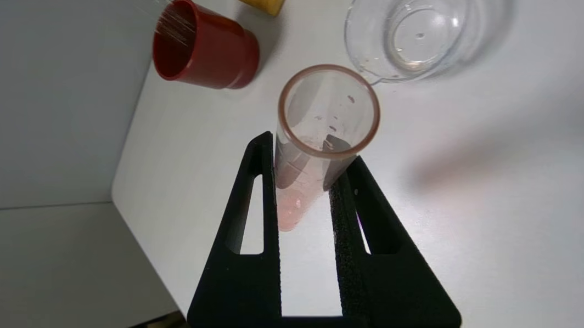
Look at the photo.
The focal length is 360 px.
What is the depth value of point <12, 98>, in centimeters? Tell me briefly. The distance between the lens and point <12, 98> is 43.9 cm.
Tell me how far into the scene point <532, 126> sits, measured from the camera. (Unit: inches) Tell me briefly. From where the picture was taken, point <532, 126> is about 9.4 in away.
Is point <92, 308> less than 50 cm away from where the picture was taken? No
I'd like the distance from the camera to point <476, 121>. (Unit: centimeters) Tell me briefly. The distance between the lens and point <476, 121> is 26.0 cm.
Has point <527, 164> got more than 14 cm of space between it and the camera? Yes
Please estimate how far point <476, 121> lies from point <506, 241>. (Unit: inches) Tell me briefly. The 3D distance between point <476, 121> and point <506, 241> comes to 3.3 in.
